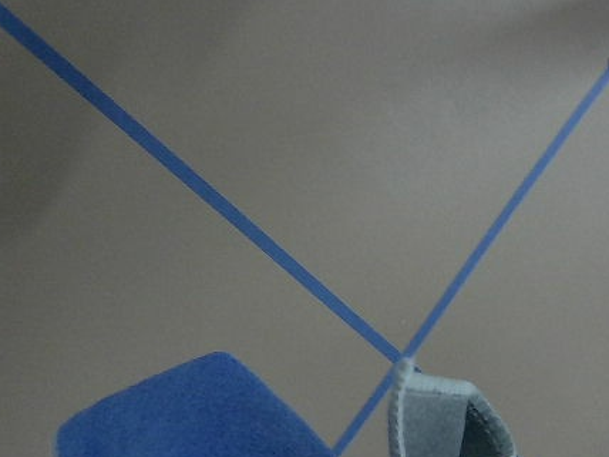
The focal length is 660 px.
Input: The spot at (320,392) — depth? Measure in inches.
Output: 18.7
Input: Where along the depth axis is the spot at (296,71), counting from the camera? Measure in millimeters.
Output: 442
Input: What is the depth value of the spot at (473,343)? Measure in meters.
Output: 0.518
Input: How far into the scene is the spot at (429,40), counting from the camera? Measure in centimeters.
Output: 47.6
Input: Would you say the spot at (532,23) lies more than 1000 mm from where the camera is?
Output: no
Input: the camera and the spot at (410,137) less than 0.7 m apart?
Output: yes
